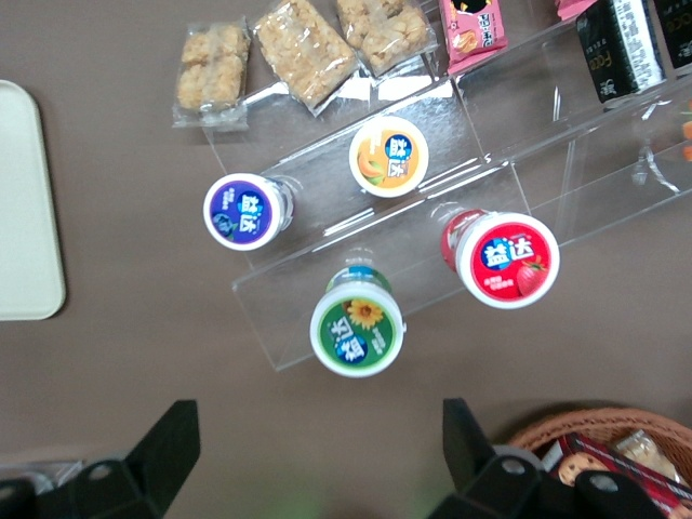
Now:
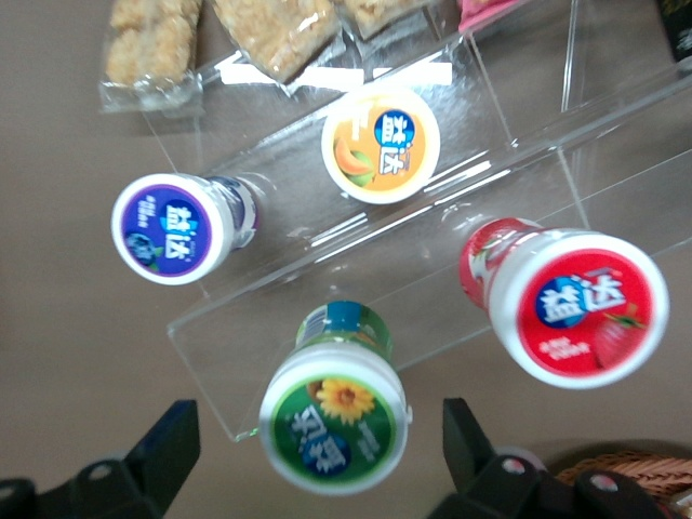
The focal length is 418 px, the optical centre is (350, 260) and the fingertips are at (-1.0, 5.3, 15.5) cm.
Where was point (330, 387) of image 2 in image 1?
[356, 305]
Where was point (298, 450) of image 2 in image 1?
[335, 346]
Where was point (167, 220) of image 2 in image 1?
[242, 204]
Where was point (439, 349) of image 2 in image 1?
[427, 304]
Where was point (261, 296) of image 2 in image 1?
[300, 262]
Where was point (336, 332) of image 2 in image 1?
[357, 279]
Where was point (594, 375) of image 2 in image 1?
[516, 300]
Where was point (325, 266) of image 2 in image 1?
[347, 241]
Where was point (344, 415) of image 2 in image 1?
[364, 323]
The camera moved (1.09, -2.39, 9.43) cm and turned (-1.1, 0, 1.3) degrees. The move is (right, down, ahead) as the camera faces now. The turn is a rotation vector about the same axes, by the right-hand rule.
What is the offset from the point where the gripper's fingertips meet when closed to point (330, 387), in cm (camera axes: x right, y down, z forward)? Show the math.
Same point in image 1: (356, 305)
Lens distortion: small
Corrected for the turn = (356, 305) rotated by (1.1, 0, -1.3) degrees = (357, 297)
Shift in y = 297 - 387 = -90 px
Pixels from centre = 297 - 260 = 37 px
Depth = (focal length * move down - pixels from centre * move ahead) / shift = (418 * (-2.39) - 37 * 9.43) / (-90) = (-999.02 - 348.91) / (-90) = -1347.93 / (-90) = 15.0 cm
Right of the camera = (x - centre x) * depth / focal length = (330 - 350) * 15.0 / 418 = -0.7 cm
Down from the camera = (y - centre y) * depth / focal length = (387 - 260) * 15.0 / 418 = 4.6 cm
Offset = (right, down, depth) - fingertips = (-0.7, 4.6, 15.0) - (-1.0, 5.3, 15.5) = (0.3, -0.7, -0.5) cm
Between the fingers? yes
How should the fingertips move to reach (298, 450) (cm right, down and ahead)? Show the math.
Same point in image 1: (335, 346)
Lens distortion: small
Corrected for the turn = (335, 346) rotated by (1.1, 0, -1.3) degrees = (337, 338)
Shift in y = 338 - 450 = -112 px
Pixels from centre = 338 - 260 = 78 px
Depth = (focal length * move down - pixels from centre * move ahead) / shift = (418 * (-2.39) - 78 * 9.43) / (-112) = (-999.02 - 735.54) / (-112) = -1734.56 / (-112) = 15.5 cm
Right of the camera = (x - centre x) * depth / focal length = (298 - 350) * 15.5 / 418 = -1.9 cm
Down from the camera = (y - centre y) * depth / focal length = (450 - 260) * 15.5 / 418 = 7.0 cm
Offset = (right, down, depth) - fingertips = (-1.9, 7.0, 15.5) - (-1.0, 5.3, 15.5) = (-0.9, 1.7, 0.0) cm
Between the fingers? maybe
